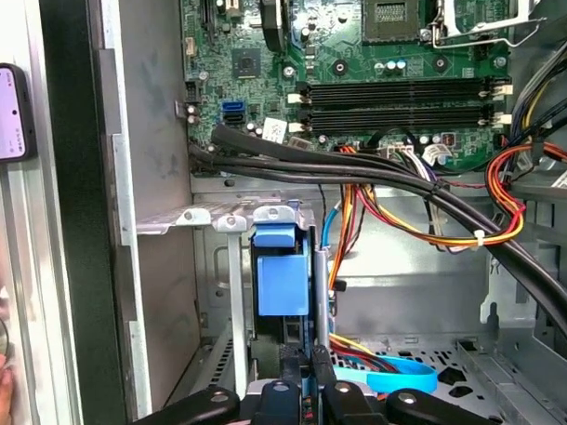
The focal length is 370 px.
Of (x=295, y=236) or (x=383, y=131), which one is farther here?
(x=383, y=131)

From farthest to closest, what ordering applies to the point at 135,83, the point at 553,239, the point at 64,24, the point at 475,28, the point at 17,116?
1. the point at 17,116
2. the point at 475,28
3. the point at 553,239
4. the point at 135,83
5. the point at 64,24

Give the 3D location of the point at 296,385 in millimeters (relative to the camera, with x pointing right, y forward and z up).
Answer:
(4, 113, -54)

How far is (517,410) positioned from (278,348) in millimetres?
160

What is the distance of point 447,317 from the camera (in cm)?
31.4

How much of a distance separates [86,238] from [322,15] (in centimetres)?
23.3

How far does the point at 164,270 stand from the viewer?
0.241 metres

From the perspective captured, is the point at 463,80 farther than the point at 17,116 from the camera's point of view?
No

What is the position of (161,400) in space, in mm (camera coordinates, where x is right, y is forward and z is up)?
(-71, 210, -109)

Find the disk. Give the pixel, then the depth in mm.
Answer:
(283, 280), 157 mm

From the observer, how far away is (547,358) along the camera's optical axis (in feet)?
0.782

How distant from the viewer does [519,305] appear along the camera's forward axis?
25.0 cm

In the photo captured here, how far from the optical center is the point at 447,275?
310 mm

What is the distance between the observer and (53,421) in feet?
1.137

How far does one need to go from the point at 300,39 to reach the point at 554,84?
7.66 inches

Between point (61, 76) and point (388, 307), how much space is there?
283 mm

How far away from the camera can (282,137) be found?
218mm

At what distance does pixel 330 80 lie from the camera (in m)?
0.280
